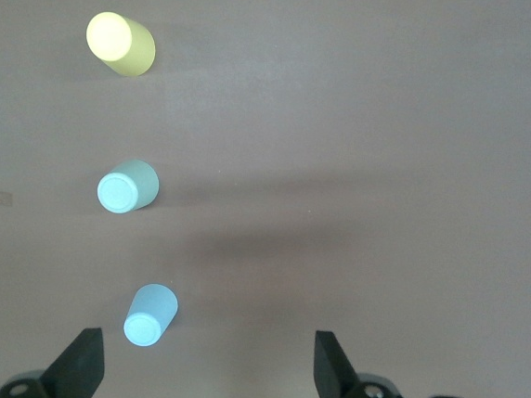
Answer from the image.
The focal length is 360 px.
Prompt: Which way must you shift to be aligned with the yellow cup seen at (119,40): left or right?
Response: left

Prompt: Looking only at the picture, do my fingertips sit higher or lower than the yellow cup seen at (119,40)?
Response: lower

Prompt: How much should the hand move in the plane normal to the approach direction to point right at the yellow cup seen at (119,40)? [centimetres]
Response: left 13.0, then up 23.2

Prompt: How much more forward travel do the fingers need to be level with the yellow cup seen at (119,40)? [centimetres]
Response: 30.3

